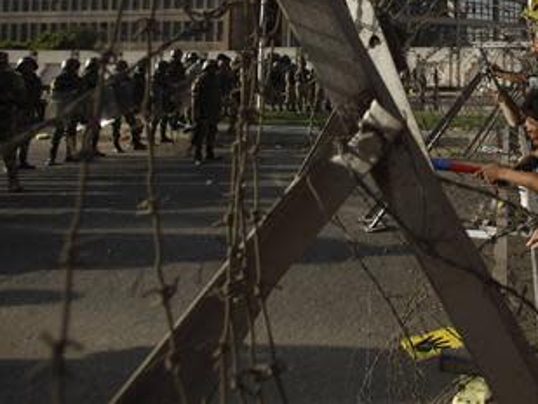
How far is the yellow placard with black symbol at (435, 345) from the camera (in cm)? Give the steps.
Edge pixels: (404, 351), (460, 336)
Real size ≈ 29.7 cm
Size in the image = √((460 − 404)² + (351 − 336)²) = 58 px
Focal length ≈ 850 px
Depth = focal length × real size ÷ size in the image = 850 × 29.7 ÷ 58 = 435.3 cm
